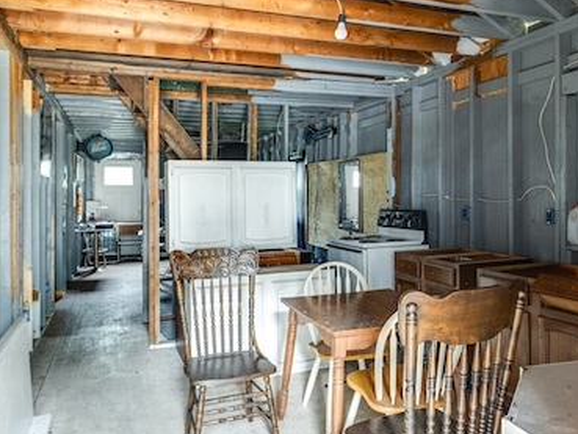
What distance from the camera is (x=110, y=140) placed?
9353 millimetres

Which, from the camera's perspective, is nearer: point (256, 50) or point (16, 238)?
point (16, 238)

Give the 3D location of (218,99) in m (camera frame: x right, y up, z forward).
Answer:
(-0.77, 1.30, 5.43)

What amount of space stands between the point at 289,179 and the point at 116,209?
293 inches

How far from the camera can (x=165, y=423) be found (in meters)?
3.03

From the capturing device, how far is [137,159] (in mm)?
11705

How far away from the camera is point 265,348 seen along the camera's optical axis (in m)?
3.85

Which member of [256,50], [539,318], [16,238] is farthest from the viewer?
[256,50]

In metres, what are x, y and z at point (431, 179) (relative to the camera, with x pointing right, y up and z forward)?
(1.37, 0.37, 4.74)

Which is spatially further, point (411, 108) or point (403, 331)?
point (411, 108)

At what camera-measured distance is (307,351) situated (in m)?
3.94

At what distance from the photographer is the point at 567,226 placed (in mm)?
3224

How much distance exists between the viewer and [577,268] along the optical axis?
10.0ft

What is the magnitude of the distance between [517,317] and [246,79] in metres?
3.70

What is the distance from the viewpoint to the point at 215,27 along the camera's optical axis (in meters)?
3.44

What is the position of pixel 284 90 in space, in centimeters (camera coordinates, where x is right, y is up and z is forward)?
(-5, 132, 509)

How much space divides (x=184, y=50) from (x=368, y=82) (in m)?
1.96

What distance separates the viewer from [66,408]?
10.8 feet

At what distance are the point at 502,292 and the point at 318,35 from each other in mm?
2539

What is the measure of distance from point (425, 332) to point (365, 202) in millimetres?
4368

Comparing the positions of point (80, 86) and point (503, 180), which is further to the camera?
point (80, 86)

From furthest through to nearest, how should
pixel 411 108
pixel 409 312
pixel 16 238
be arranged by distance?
pixel 411 108 → pixel 16 238 → pixel 409 312

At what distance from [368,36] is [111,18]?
1.87 metres
